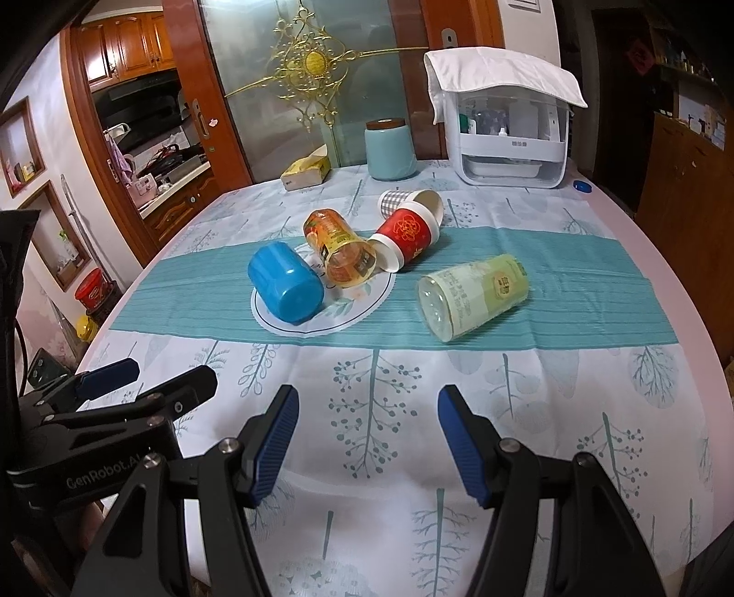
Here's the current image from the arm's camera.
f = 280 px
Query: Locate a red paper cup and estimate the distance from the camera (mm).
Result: (406, 237), 322 mm
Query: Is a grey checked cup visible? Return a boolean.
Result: true
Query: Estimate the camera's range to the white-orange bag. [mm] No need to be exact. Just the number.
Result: not found
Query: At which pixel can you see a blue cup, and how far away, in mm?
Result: (284, 283), 293 mm
